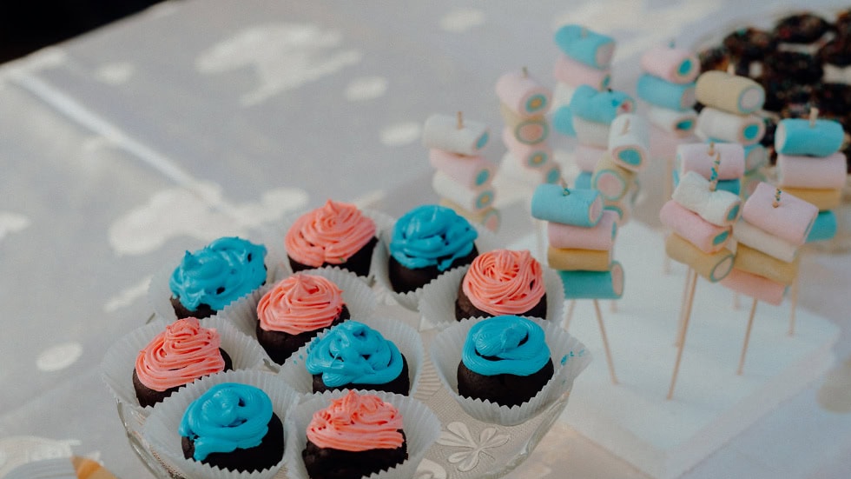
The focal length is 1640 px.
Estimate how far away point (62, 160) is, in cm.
136.7
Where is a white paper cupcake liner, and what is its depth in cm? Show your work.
Pixel: (146, 334)
Opposite edges: (101, 373), (254, 339)
Apparent span = sqrt((254 - 101)^2 + (373 - 339)^2) = 157 px
True span ≈ 9.7 cm
Distance = focal length * true span / apparent span = 1640 * 9.7 / 157 = 101.3 cm
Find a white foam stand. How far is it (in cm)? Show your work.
Pixel: (702, 363)
Opposite edges: (592, 363), (832, 361)
Apparent span = sqrt((832 - 592)^2 + (363 - 361)^2) = 240 px
True span ≈ 16.0 cm
Distance = focal length * true span / apparent span = 1640 * 16.0 / 240 = 109.3 cm
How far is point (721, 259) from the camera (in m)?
1.007
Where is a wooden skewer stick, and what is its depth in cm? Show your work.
Pixel: (682, 334)
Opposite edges: (669, 400), (695, 271)
Apparent span = sqrt((695 - 669)^2 + (400 - 271)^2) = 132 px
True span ≈ 8.4 cm
Distance = focal length * true span / apparent span = 1640 * 8.4 / 132 = 104.4 cm
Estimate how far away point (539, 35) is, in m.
1.530
